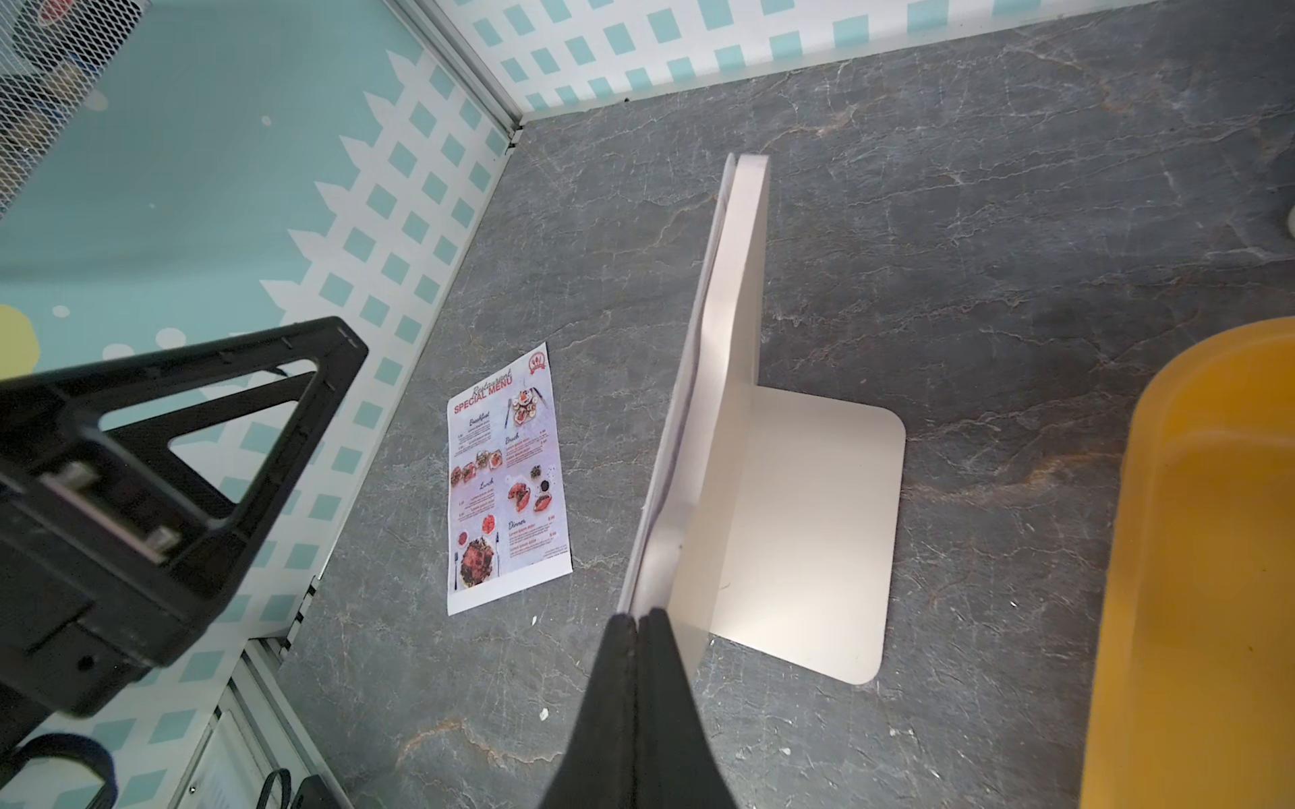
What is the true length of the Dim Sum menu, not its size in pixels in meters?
Approximately 0.21 metres
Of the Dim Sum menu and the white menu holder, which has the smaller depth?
The white menu holder
